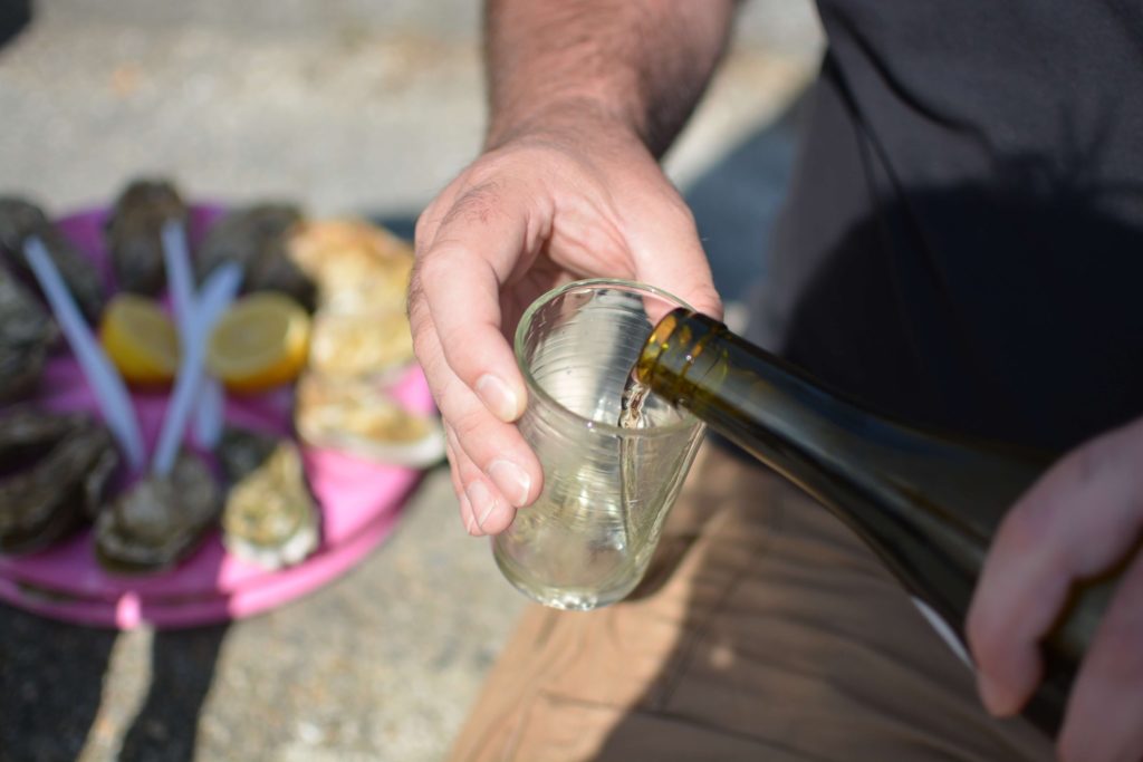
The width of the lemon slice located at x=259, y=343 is 55 mm.
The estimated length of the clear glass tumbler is 108 mm.
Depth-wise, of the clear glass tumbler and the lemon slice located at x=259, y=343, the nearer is the clear glass tumbler.
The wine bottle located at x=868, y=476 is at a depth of 466 mm.
